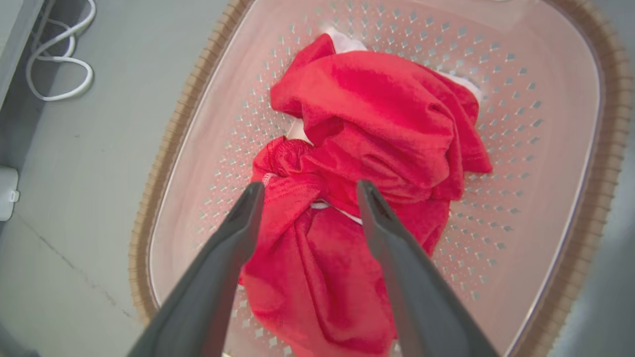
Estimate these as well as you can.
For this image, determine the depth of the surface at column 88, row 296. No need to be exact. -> Its depth is about 36 centimetres.
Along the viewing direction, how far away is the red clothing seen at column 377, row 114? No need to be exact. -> 18 centimetres, roughly.
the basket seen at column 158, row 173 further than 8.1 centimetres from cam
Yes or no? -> yes
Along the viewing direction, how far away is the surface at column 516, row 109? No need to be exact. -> I'd say 17 centimetres.
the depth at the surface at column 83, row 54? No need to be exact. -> Looks like 39 centimetres.
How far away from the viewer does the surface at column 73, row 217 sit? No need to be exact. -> 38 centimetres.
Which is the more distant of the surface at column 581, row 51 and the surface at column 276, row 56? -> It's the surface at column 276, row 56.
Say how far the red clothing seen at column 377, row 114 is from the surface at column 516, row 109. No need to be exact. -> Roughly 10 centimetres.
